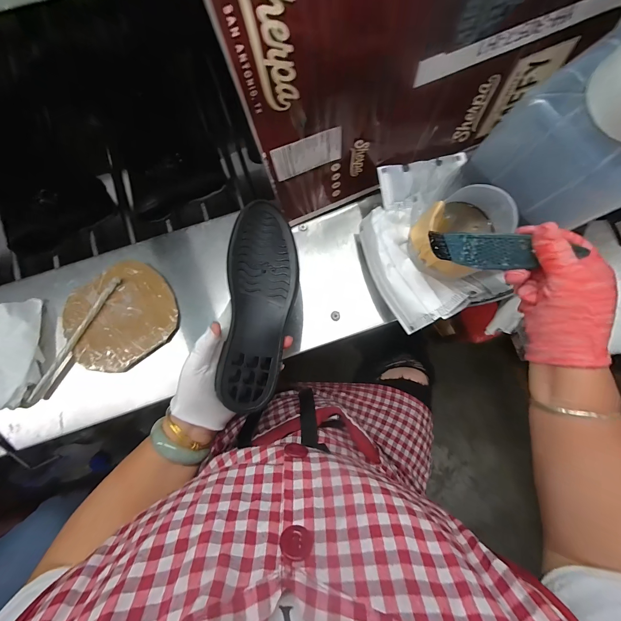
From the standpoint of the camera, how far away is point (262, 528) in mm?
218

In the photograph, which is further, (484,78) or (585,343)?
(484,78)

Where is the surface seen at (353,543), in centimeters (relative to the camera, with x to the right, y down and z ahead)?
(3.2, 17.3, 21.1)

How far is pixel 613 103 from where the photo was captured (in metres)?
0.235

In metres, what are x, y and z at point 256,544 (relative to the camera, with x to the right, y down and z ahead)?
(-0.039, 0.170, 0.207)

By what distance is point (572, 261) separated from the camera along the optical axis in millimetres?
252

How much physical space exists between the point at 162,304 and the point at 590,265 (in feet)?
1.598

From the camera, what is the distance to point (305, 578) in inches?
7.48

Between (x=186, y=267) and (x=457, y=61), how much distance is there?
413 millimetres

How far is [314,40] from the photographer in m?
0.227

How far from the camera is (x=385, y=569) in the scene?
0.647ft

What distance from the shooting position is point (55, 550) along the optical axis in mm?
288

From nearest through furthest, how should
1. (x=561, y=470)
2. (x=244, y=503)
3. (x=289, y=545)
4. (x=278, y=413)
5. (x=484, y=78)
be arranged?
(x=289, y=545) < (x=244, y=503) < (x=561, y=470) < (x=484, y=78) < (x=278, y=413)

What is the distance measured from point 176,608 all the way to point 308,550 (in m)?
0.087

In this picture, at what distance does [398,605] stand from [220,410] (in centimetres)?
21.4

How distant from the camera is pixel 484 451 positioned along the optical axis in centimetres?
104.4

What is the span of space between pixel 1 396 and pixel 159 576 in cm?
35.6

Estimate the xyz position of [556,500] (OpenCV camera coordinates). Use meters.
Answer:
(0.228, 0.176, 0.264)

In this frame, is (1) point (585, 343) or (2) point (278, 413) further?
(2) point (278, 413)

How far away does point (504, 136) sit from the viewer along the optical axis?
11.60 inches

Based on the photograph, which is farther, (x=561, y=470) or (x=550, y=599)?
(x=561, y=470)

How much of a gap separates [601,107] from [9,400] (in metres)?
0.712

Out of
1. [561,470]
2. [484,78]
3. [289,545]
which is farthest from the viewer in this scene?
[484,78]
